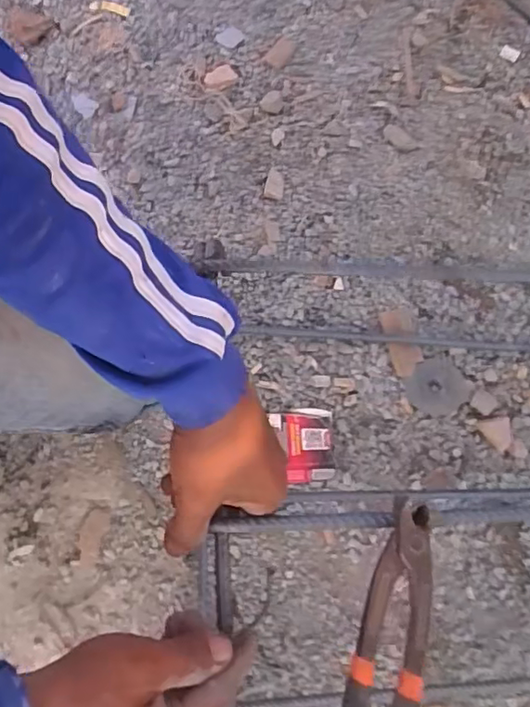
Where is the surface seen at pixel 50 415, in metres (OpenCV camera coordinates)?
(-0.144, 0.041, 0.382)

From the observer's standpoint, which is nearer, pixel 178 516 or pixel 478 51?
pixel 178 516

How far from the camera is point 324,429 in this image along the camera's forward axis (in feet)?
2.299

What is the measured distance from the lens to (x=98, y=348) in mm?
320

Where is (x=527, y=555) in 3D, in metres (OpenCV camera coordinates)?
(0.283, 0.217, 0.717)

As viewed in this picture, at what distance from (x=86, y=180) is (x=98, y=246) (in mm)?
35

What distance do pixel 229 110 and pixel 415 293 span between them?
34.2cm

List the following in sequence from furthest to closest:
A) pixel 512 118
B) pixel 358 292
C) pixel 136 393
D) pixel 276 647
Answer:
pixel 512 118 > pixel 358 292 > pixel 276 647 > pixel 136 393

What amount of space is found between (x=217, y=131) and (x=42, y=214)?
539mm

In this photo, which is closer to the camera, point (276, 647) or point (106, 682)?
point (106, 682)

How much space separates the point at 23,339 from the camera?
0.348 meters

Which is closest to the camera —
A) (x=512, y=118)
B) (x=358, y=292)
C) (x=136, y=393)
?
(x=136, y=393)

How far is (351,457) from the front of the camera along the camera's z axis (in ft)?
2.354

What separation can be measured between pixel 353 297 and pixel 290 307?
0.079m

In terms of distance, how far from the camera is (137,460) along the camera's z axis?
67.1 centimetres

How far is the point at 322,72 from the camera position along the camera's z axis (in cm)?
79.3

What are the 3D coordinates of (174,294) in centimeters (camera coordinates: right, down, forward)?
(-5.3, -3.4, 33.3)

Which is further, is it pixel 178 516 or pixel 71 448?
pixel 71 448

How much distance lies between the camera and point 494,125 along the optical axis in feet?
2.656

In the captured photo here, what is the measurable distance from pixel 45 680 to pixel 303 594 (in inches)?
15.38

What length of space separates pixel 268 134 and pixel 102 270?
54.0 cm

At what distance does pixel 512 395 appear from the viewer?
740mm

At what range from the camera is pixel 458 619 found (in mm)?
693
